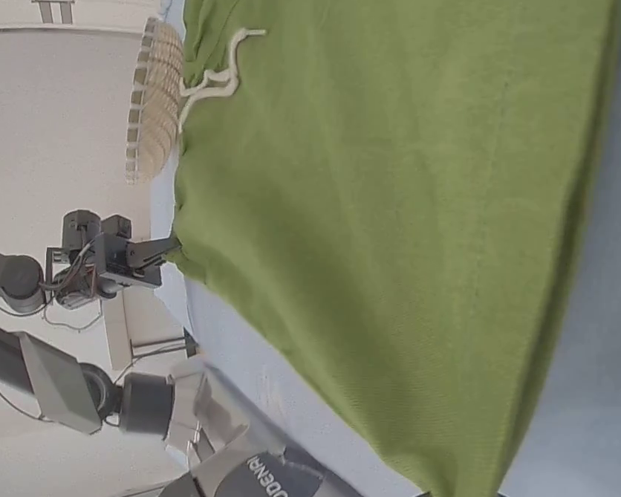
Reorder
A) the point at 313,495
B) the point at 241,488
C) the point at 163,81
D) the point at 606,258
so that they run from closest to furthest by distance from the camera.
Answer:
1. the point at 606,258
2. the point at 313,495
3. the point at 241,488
4. the point at 163,81

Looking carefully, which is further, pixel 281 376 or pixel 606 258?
pixel 281 376

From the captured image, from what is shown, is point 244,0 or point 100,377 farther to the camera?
point 100,377

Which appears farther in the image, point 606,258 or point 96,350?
point 96,350

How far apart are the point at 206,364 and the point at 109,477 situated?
3362mm

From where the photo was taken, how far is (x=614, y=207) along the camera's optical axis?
0.07 meters

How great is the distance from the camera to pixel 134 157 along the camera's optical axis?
0.61 meters

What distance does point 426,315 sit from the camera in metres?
0.12

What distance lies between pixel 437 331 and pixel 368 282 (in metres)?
0.04

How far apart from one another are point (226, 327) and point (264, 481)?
18.6 cm

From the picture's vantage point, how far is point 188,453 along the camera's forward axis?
448 millimetres

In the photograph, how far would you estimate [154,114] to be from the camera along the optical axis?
57.6cm

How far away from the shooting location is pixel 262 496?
21.7 centimetres

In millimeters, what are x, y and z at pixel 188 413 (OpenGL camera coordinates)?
(-159, -194, -464)

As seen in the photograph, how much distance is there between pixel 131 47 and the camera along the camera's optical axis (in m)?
2.44

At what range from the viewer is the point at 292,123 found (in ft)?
0.68

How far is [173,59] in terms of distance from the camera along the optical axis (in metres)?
0.59

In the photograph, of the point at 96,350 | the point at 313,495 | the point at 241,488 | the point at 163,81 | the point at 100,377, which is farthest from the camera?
the point at 96,350

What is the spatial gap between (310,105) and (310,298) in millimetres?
90

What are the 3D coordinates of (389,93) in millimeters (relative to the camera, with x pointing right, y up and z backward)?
(25, 55, -133)

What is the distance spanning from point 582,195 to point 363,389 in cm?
10.2

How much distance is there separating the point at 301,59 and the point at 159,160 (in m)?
0.51

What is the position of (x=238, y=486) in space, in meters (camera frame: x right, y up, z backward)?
(-0.056, -0.152, -0.236)
